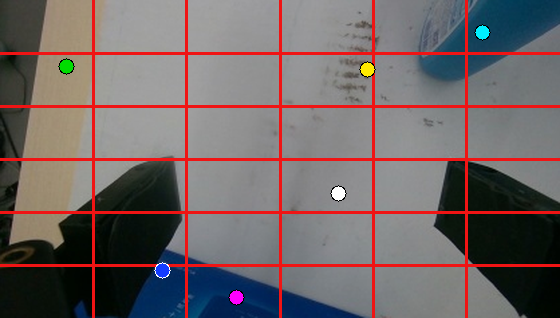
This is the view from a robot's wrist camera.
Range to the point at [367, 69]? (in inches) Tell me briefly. Its depth is about 10.3 in.
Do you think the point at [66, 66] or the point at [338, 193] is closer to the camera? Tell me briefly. The point at [338, 193], I think.
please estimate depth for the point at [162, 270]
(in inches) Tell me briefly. Approximately 10.4 in.
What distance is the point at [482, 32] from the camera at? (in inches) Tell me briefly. About 6.4 in from the camera.
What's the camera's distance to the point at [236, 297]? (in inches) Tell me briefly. It's roughly 10.0 in from the lens.
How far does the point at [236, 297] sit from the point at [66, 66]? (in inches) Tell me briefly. It comes to 12.6 in.
